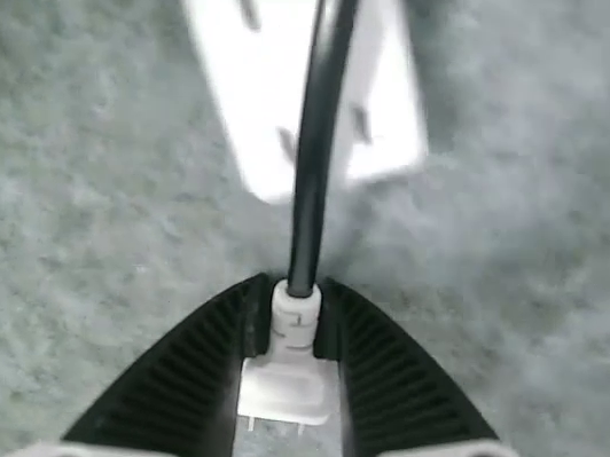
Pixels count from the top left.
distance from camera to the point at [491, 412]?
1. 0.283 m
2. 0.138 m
2.
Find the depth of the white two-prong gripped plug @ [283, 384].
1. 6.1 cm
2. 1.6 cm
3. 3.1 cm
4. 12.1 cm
4.
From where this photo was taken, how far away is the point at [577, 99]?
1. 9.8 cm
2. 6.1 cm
1.
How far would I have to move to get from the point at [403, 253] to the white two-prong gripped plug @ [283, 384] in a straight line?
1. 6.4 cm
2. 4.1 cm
2.
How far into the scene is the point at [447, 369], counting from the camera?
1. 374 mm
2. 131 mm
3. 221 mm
2.
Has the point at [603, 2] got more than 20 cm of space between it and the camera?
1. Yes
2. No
2.
